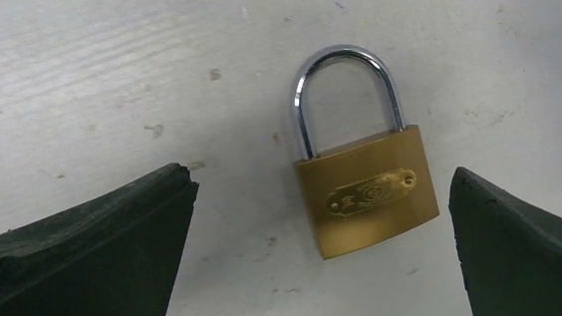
Operator: need width of the brass padlock at (x=368, y=189)
Use m. Leave out the unit.
Robot: 0.063
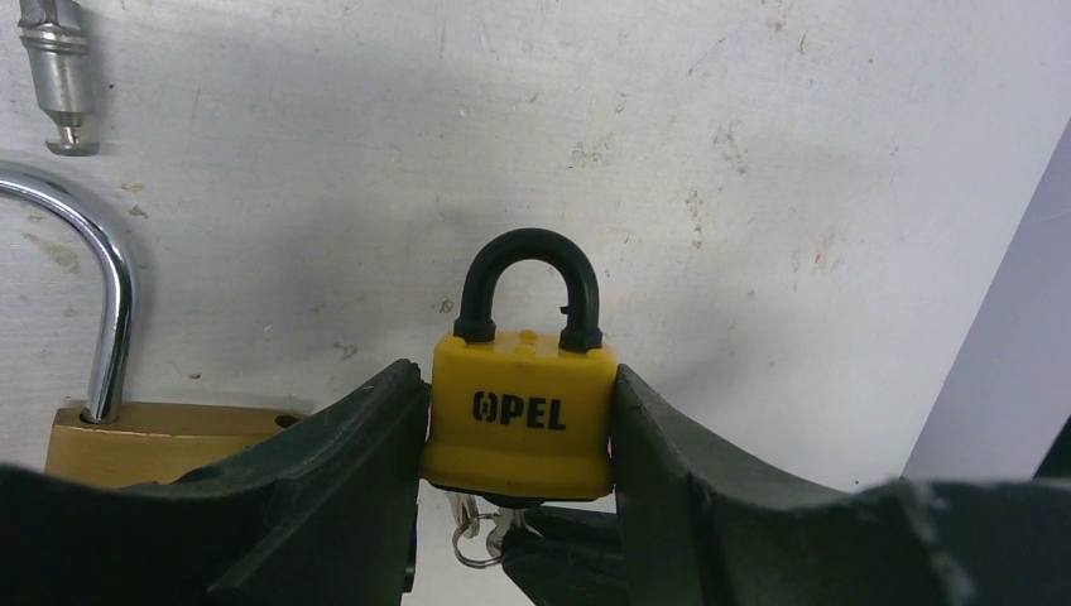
Operator: need width of the yellow padlock at (x=522, y=384)
Use m. Leave out the unit.
Robot: 0.042
